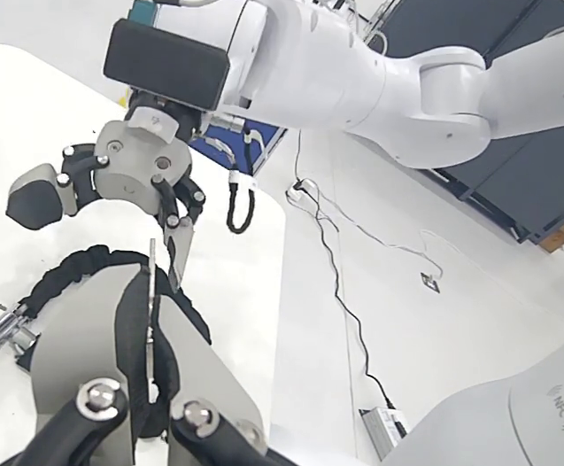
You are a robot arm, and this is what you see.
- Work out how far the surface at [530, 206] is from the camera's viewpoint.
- 474 centimetres
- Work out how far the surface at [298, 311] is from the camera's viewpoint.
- 182 centimetres
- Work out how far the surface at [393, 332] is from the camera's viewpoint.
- 215 centimetres
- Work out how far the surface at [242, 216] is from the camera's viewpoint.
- 72 centimetres
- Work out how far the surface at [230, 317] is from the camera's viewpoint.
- 51 centimetres
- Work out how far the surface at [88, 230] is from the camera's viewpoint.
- 47 centimetres
